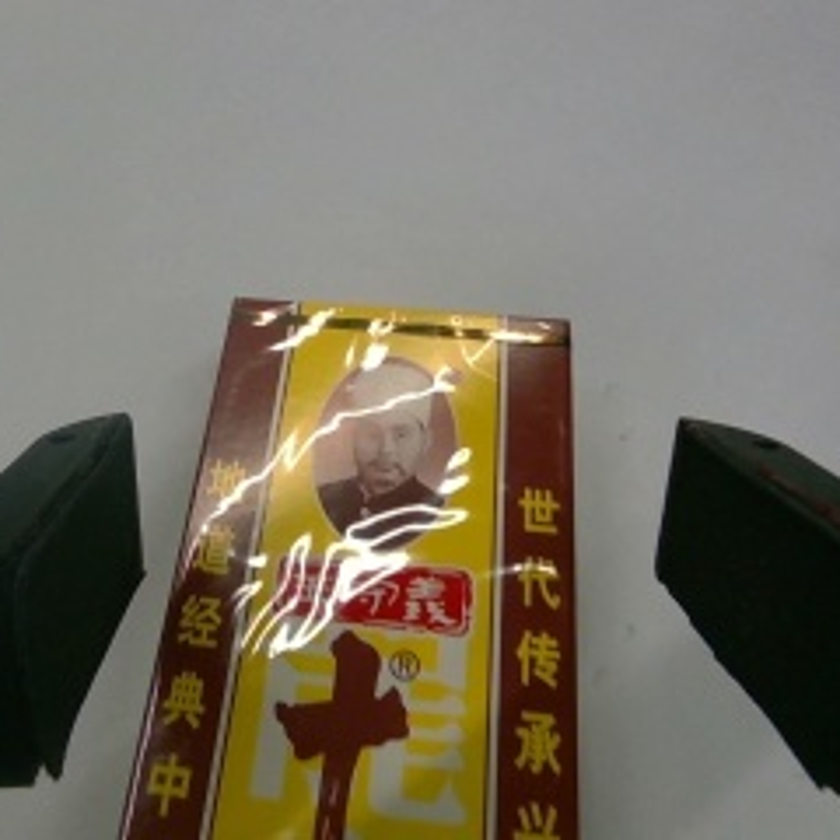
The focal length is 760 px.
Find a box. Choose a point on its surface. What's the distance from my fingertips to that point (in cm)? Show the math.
Where the fingertips would meet: at (390, 470), depth ~ 11.4 cm
Box: at (365, 708), depth ~ 10.2 cm
Forward = object depth - fingertip depth = 10.2 - 11.4 = -1.2 cm
Right of the fingertips ~ -0.4 cm
Down from the fingertips ~ 3.1 cm
Total distance = sqrt(forward**2 + right**2 + down**2) = sqrt((-1.2)**2 + (-0.4)**2 + 3.1**2) = 3.3 cm
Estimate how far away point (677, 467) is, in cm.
9.1
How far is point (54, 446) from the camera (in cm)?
8.8
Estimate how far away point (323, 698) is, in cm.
10.3
